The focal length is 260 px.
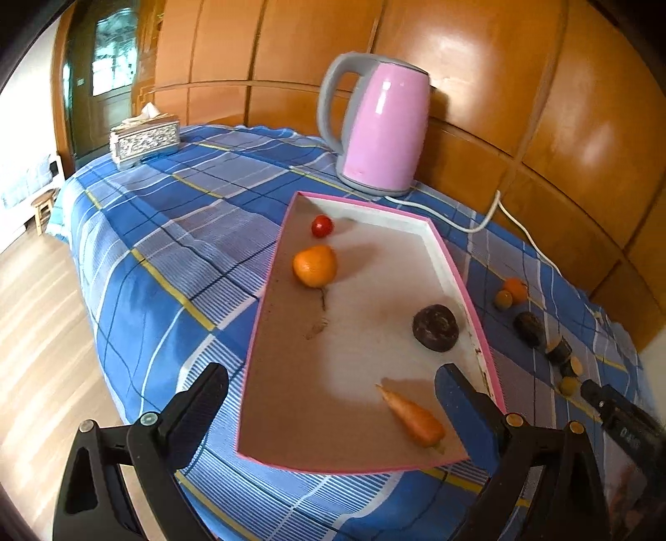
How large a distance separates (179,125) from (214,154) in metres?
0.137

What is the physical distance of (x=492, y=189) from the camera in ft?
1.512

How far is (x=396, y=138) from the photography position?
35.0 cm

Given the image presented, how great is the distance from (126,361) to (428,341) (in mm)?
298

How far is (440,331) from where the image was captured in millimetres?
201

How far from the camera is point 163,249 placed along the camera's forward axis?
24.0cm

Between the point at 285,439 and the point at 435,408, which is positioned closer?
the point at 285,439

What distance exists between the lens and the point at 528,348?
0.251 m

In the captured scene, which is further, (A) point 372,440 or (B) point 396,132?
(B) point 396,132

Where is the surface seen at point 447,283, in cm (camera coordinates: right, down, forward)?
(13.1, -0.8, 26.9)

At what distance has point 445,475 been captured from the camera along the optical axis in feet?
0.456

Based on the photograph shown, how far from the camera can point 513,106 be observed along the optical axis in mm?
324

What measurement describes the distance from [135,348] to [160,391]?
5.6 centimetres

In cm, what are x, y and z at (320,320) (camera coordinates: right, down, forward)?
(-0.9, 2.5, 21.6)

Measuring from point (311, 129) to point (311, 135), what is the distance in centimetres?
1.9

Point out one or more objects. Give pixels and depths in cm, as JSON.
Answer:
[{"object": "carrot", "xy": [411, 416], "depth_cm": 15.2}, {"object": "dark round fruit", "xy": [436, 327], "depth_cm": 20.4}, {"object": "cherry tomato", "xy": [321, 226], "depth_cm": 28.6}, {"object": "mandarin", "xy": [314, 265], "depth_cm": 21.8}]

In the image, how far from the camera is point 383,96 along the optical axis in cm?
30.5

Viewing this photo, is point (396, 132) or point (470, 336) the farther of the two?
point (396, 132)
